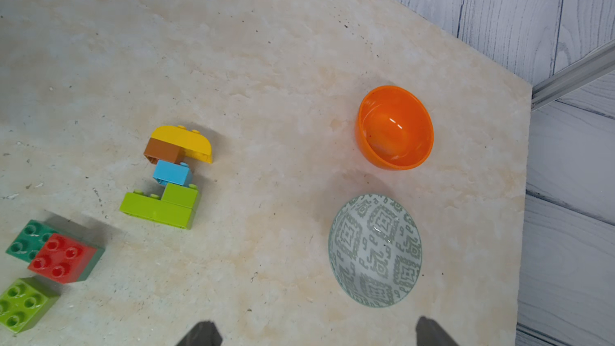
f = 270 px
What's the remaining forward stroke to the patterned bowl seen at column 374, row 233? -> 8.6 in
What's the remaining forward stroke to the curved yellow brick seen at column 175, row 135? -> 8.7 in
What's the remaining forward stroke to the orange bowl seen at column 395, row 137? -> 12.0 in
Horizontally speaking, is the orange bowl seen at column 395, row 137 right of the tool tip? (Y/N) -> Y
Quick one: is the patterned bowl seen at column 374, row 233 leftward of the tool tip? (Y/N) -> N
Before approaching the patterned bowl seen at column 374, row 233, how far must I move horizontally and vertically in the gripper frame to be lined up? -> right by 2.7 in, then down by 5.4 in
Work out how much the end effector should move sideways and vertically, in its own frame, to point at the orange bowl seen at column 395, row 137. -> right by 4.2 in, then down by 1.9 in
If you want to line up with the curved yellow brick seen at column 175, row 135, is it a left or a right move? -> left
